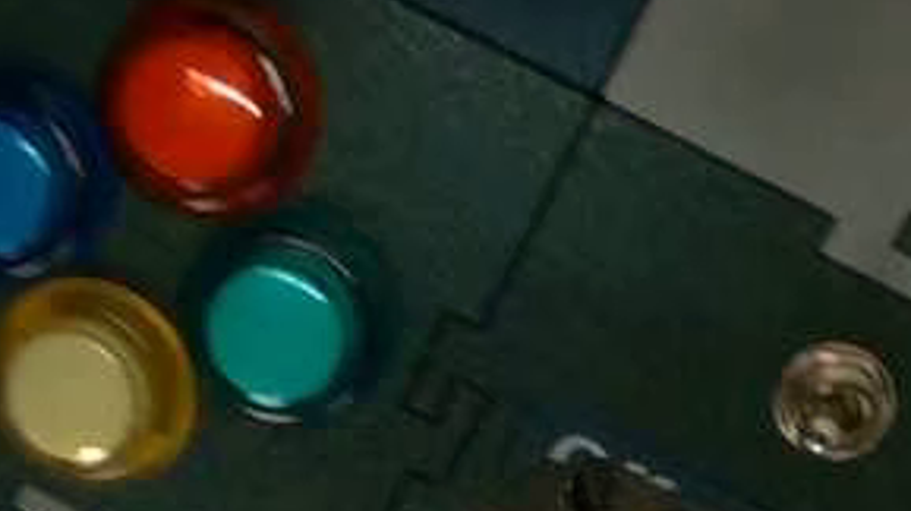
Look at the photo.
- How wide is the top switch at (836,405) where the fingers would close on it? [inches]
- roughly 0.7 inches
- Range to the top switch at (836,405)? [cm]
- roughly 19.7 centimetres
